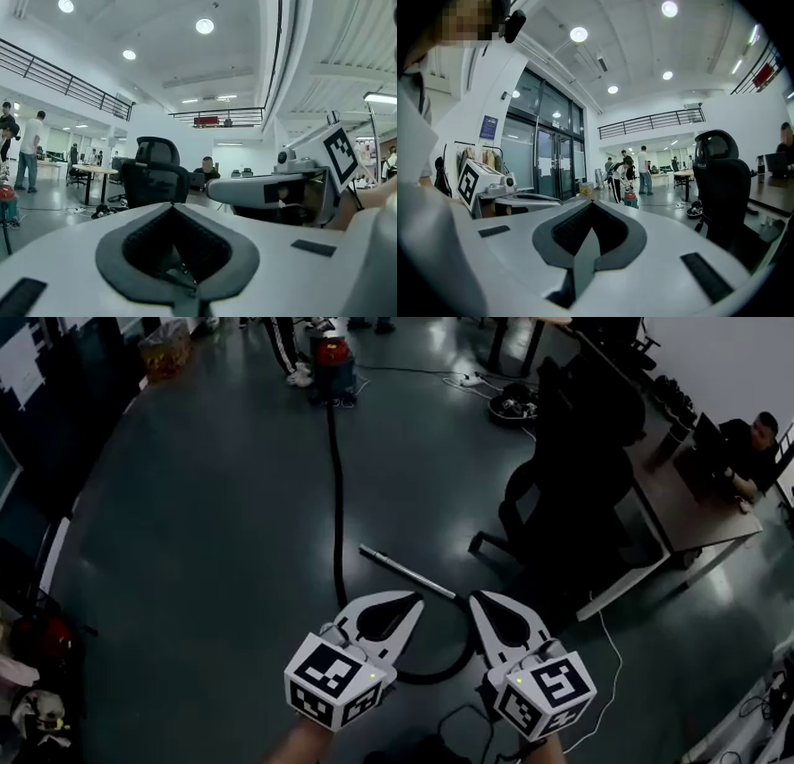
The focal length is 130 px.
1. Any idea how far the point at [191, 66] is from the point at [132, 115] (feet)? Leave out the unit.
13.3
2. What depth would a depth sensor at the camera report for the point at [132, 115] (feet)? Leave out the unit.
18.7
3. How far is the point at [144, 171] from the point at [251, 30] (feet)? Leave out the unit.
21.3
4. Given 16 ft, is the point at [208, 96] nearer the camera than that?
no
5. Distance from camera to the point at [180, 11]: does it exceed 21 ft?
no
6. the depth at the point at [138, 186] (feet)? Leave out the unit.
2.7
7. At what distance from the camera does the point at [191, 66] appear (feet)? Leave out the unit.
20.1
